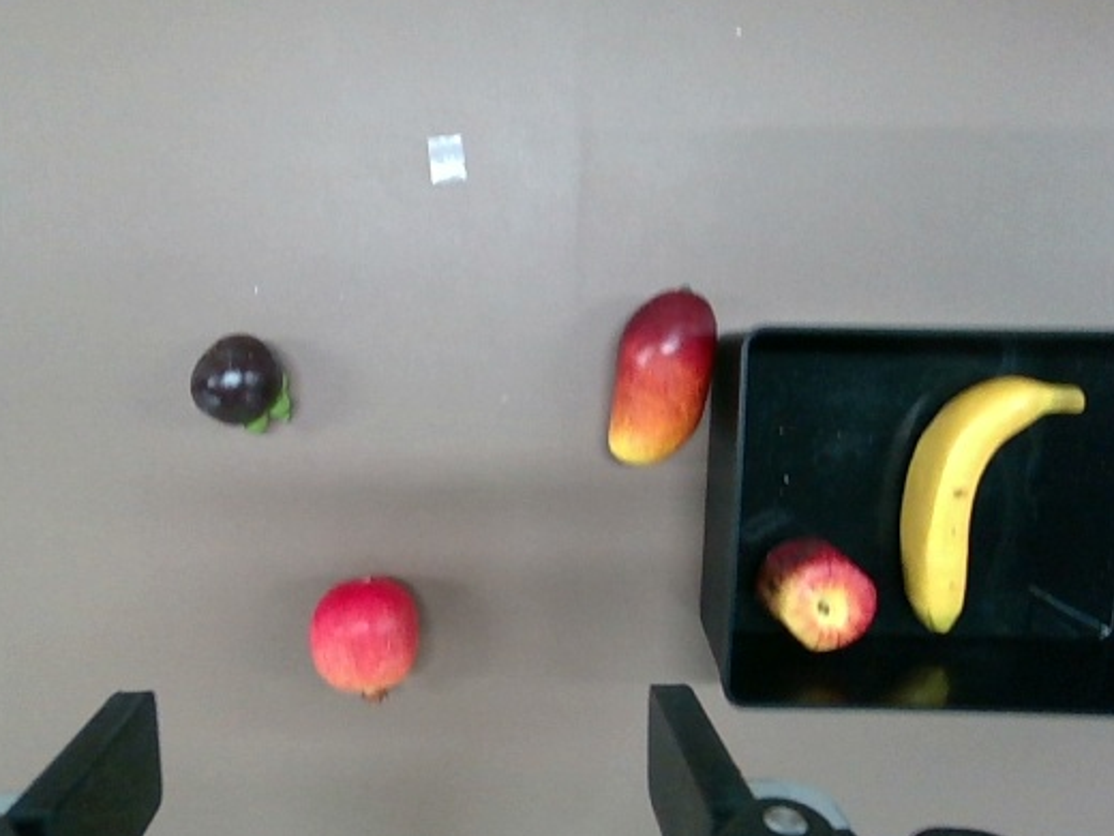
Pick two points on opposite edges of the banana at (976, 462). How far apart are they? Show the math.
Actual span ≈ 16.3 cm
Edges: (905, 583), (1028, 377)
Span in pixels = sqrt((1028 - 905)^2 + (583 - 377)^2) = 240 px
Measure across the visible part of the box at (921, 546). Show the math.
Actual span ≈ 25.2 cm
Edges: (919, 708), (924, 330)
Span in pixels = sqrt((924 - 919)^2 + (708 - 330)^2) = 378 px
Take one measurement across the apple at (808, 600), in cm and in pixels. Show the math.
Actual span ≈ 6.0 cm
Edges: (785, 624), (849, 560)
Span in pixels = sqrt((849 - 785)^2 + (624 - 560)^2) = 91 px
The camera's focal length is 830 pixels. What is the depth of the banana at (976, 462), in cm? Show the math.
Depth = focal length * actual span / span in pixels = 830 * 16.3 / 240 = 56.4 cm
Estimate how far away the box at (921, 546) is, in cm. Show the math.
Depth = focal length * actual span / span in pixels = 830 * 25.2 / 378 = 55.3 cm
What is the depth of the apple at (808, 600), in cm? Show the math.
Depth = focal length * actual span / span in pixels = 830 * 6.0 / 91 = 54.7 cm
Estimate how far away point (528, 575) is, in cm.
61.1
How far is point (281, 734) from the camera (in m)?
0.633
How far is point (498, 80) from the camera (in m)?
0.568
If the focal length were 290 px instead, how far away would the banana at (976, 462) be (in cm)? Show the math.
Depth = focal length * actual span / span in pixels = 290 * 16.3 / 240 = 19.7 cm
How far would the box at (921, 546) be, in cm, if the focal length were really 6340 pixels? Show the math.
Depth = focal length * actual span / span in pixels = 6340 * 25.2 / 378 = 422.7 cm
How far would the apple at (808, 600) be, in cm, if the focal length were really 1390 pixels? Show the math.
Depth = focal length * actual span / span in pixels = 1390 * 6.0 / 91 = 91.6 cm
